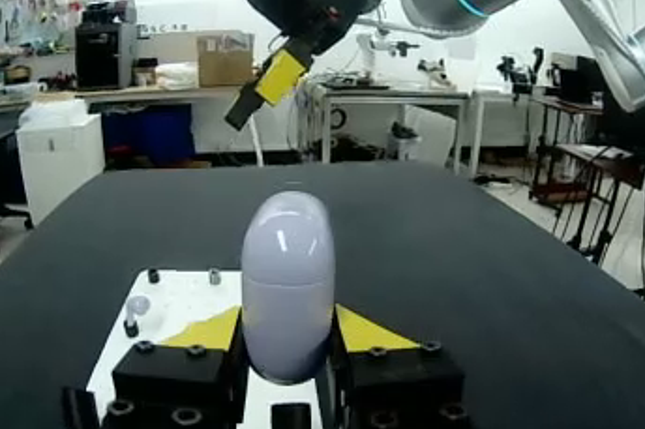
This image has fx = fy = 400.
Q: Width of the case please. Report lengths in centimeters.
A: 2.4
